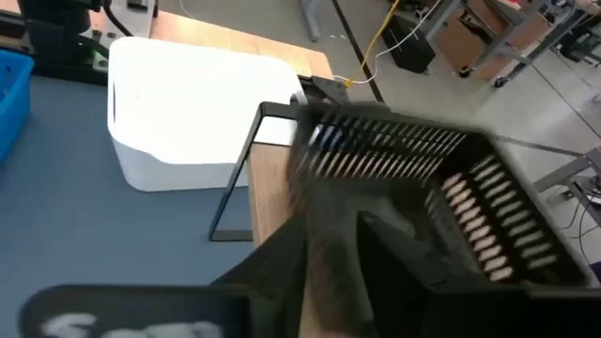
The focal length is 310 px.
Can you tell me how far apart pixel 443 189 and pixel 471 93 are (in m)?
3.288

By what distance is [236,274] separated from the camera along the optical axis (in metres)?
0.062

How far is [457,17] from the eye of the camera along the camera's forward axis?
3106 millimetres

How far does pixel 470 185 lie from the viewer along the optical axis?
0.213 m

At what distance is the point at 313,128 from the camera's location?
0.589ft

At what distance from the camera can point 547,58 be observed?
425.3 centimetres

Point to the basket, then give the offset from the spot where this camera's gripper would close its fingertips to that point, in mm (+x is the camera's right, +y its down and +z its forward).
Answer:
(425, 185), offset (83, -7, 122)

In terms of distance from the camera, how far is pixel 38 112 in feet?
0.989

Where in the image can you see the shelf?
(235, 178)

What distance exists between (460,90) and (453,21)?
806mm

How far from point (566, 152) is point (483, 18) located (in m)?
1.618

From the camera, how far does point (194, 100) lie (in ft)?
1.032

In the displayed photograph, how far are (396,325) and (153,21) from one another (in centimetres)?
52.2

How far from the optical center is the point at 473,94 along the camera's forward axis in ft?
9.856

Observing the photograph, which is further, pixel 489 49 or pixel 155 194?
pixel 489 49

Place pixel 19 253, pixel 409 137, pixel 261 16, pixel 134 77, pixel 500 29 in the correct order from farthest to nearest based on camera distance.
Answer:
pixel 500 29, pixel 261 16, pixel 134 77, pixel 19 253, pixel 409 137

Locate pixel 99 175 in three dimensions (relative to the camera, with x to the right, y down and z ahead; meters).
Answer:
(-0.197, 0.005, 0.291)

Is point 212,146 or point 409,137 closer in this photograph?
point 409,137

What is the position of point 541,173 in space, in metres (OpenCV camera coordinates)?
(2.090, 0.025, 2.640)
